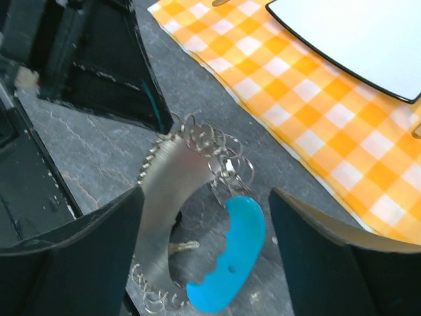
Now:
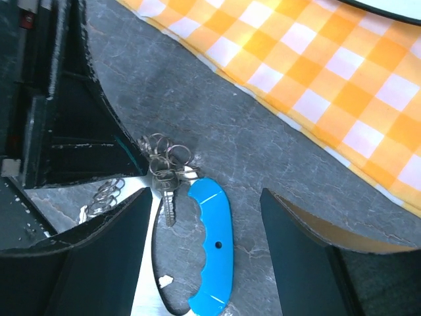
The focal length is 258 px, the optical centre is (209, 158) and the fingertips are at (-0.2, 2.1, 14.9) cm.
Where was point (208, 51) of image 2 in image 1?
[235, 86]
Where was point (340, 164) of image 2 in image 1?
[326, 192]
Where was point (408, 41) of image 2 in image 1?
[388, 108]
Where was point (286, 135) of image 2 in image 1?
[287, 162]
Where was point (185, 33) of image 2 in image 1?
[220, 69]
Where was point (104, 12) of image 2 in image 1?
[156, 40]
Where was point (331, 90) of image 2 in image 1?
[327, 133]
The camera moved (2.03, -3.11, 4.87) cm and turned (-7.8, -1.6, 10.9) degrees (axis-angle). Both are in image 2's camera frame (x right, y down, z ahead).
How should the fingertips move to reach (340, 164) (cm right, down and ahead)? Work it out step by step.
Match in image 1: (326, 192)
Lens distortion: small
Corrected for the turn = (326, 192) rotated by (7.8, 1.6, -10.9) degrees = (335, 134)
Shift in y = 134 − 164 = -30 px
Pixels from centre = 134 − 158 = -24 px
Depth = (focal length × move down − pixels from centre × move ahead) ÷ shift = (258 × (-3.11) − (-24) × 4.87) ÷ (-30) = (-802.38 − (-116.88)) ÷ (-30) = -685.5 ÷ (-30) = 22.9 cm
Right of the camera = (x − centre x) × depth ÷ focal length = (340 − 209) × 22.9 ÷ 258 = 11.6 cm
Down from the camera = (y − centre y) × depth ÷ focal length = (164 − 158) × 22.9 ÷ 258 = 0.5 cm
Offset = (right, down, depth) − fingertips = (11.6, 0.5, 22.9) − (-0.2, 2.1, 14.9) = (11.8, -1.6, 8.0) cm
Would closing now pinch that exact spot? no
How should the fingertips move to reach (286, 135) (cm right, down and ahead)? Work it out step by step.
Match in image 1: (287, 162)
Lens distortion: small
Corrected for the turn = (287, 162) rotated by (7.8, 1.6, -10.9) degrees = (292, 111)
Shift in y = 111 − 135 = -24 px
Pixels from centre = 111 − 158 = -47 px
Depth = (focal length × move down − pixels from centre × move ahead) ÷ shift = (258 × (-3.11) − (-47) × 4.87) ÷ (-24) = (-802.38 − (-228.89)) ÷ (-24) = -573.49 ÷ (-24) = 23.9 cm
Right of the camera = (x − centre x) × depth ÷ focal length = (286 − 209) × 23.9 ÷ 258 = 7.1 cm
Down from the camera = (y − centre y) × depth ÷ focal length = (135 − 158) × 23.9 ÷ 258 = -2.1 cm
Offset = (right, down, depth) − fingertips = (7.1, -2.1, 23.9) − (-0.2, 2.1, 14.9) = (7.3, -4.2, 9.0) cm
Would closing now pinch that exact spot? no
